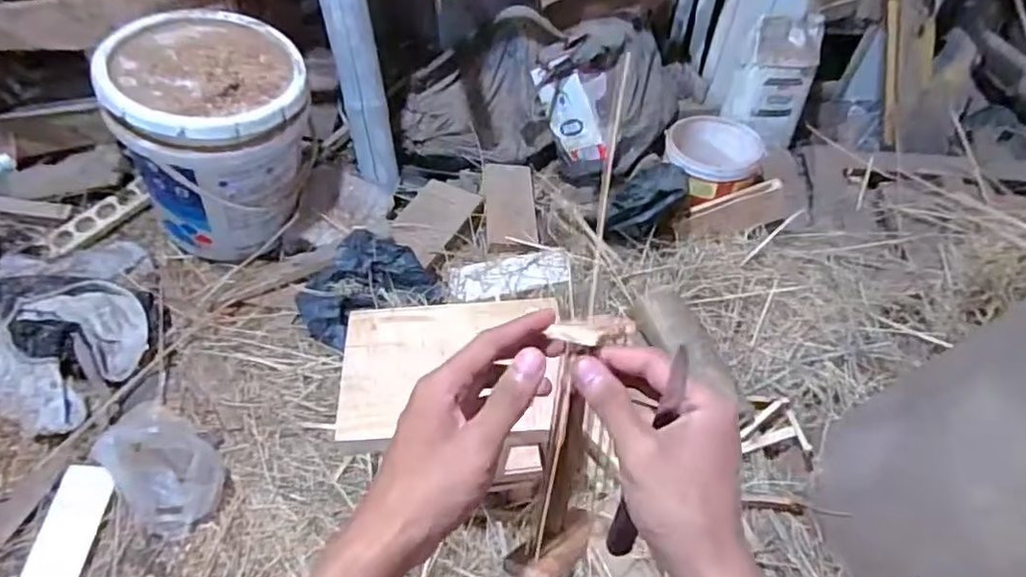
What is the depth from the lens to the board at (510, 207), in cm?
125.9
